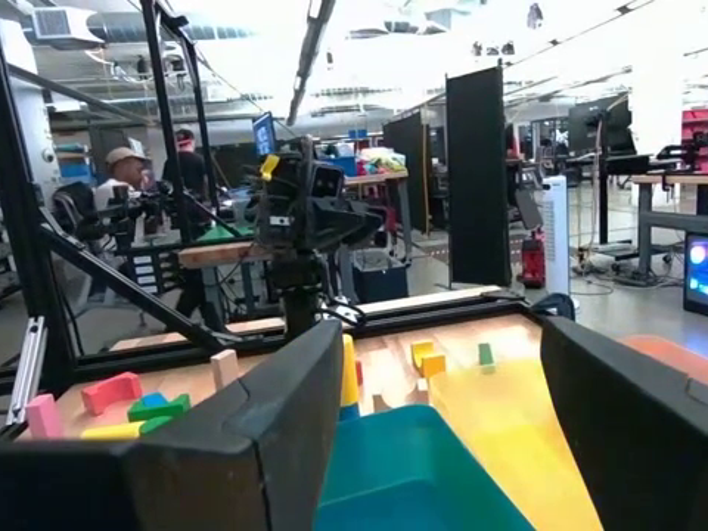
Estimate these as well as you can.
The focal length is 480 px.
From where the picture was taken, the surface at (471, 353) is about 0.666 meters away.
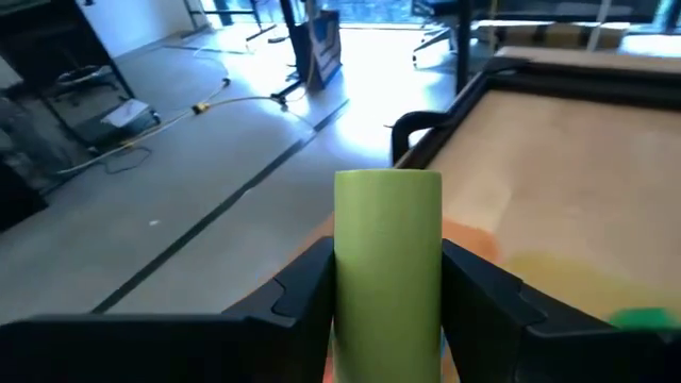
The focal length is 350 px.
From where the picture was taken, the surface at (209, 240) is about 1.657 meters away.
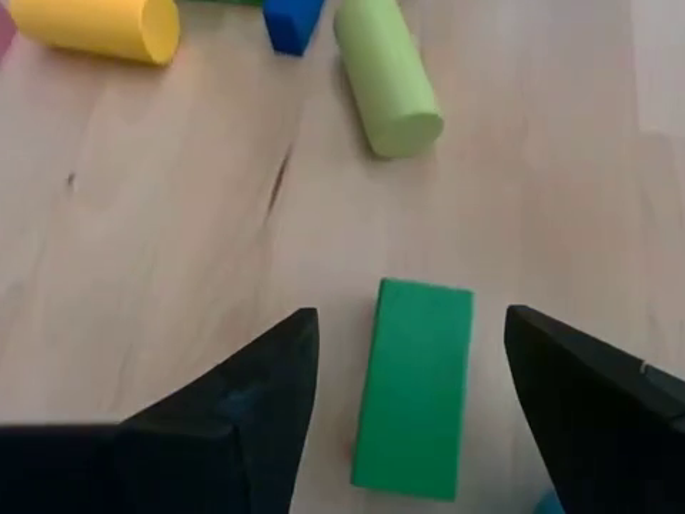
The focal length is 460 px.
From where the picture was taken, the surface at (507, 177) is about 0.182 meters away.
